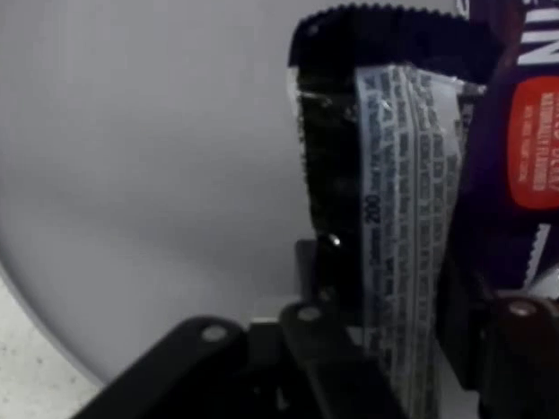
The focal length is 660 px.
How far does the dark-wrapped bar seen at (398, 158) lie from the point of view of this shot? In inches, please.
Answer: 5.9 in
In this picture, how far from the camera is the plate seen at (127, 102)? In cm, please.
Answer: 21.3 cm
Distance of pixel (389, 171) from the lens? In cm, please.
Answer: 15.1 cm
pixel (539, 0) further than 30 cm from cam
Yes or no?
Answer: No
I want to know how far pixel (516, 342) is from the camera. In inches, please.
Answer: 4.6 in
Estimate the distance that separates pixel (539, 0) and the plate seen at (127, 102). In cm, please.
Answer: 12.5 cm
